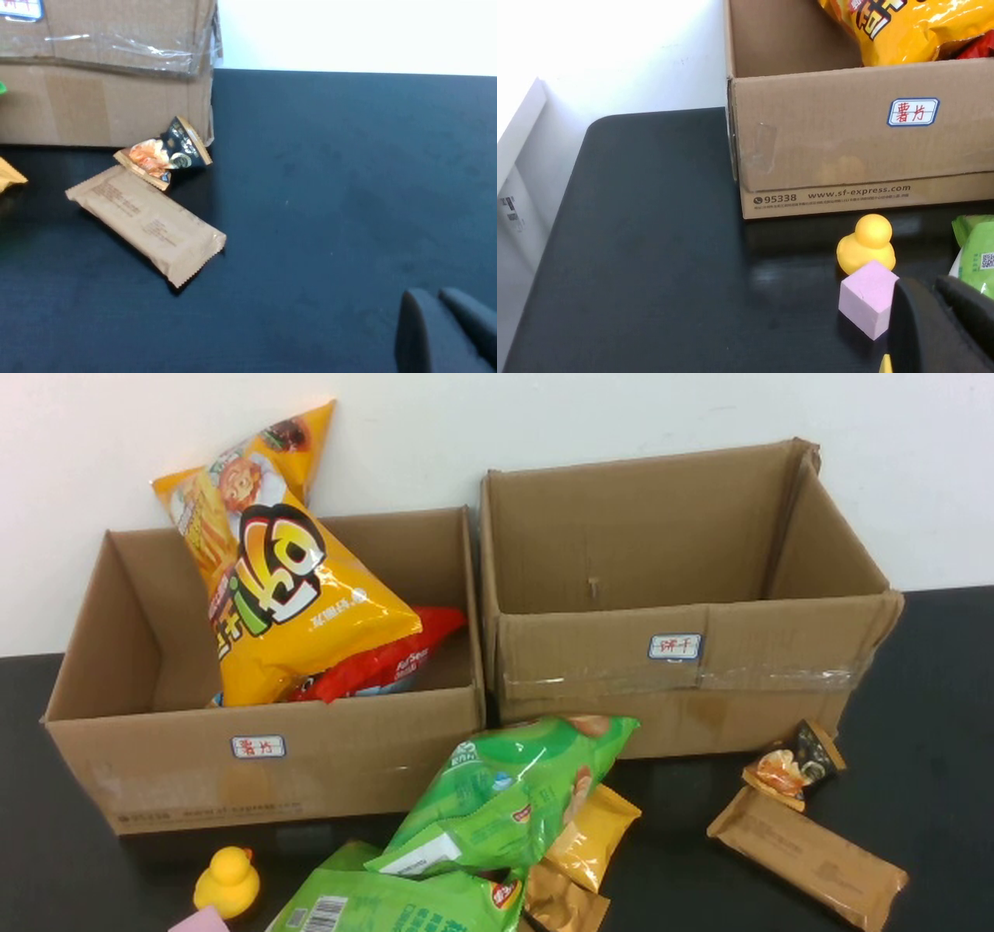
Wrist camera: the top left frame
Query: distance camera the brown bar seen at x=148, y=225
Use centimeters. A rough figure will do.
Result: 39 cm
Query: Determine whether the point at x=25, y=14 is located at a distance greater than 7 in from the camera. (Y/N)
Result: Y
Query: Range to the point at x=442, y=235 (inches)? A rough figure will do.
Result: 17 in
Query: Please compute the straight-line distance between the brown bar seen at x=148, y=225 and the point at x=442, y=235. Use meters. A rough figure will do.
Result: 0.26 m
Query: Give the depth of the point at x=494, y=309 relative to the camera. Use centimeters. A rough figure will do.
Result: 38 cm
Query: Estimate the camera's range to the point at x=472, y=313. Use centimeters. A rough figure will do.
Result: 10 cm
